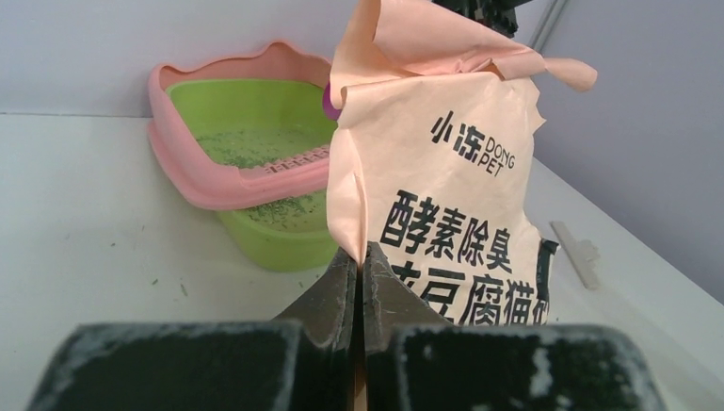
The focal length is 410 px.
Which one is closer to the lens, the spot at (154,47) or the spot at (337,228), in this image? the spot at (337,228)
Which one is closer to the lens, the spot at (646,133) or the spot at (367,15), in this image? the spot at (367,15)
Which one is closer to the lens, the spot at (208,212) or the spot at (2,308), in this image? the spot at (2,308)
How far is it from the spot at (646,133) over to the spot at (154,47)? No need to be exact. 87 cm
Please verify whether the lens is less than 34 cm from the spot at (126,102). Yes or no? no
Q: distance between the spot at (2,308) and the spot at (126,102)? No need to be exact. 37 cm
Report the point-to-point distance between the spot at (337,228) and the spot at (367,15). No need to be exact. 6 cm
